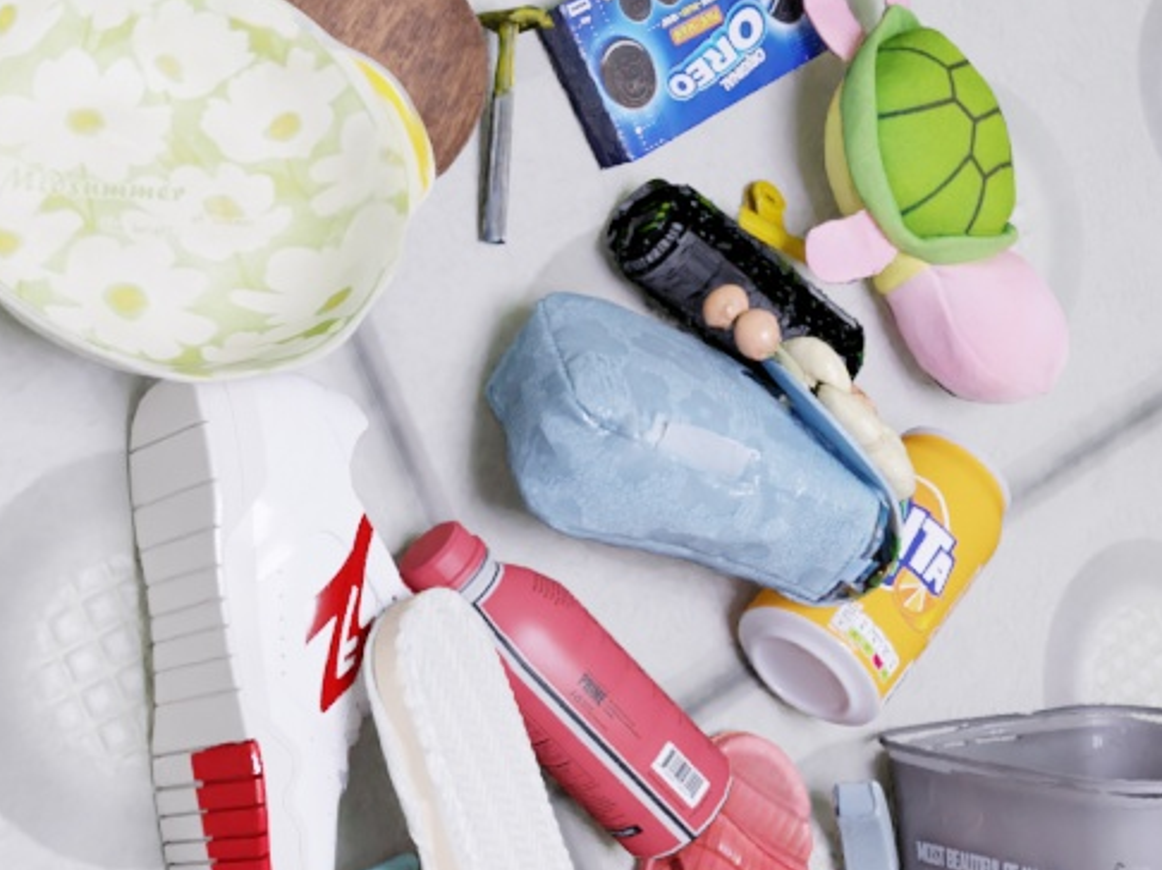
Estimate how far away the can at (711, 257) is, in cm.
104.1
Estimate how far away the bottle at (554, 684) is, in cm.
95.3
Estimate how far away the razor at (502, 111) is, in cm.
98.5
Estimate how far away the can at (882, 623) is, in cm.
106.1
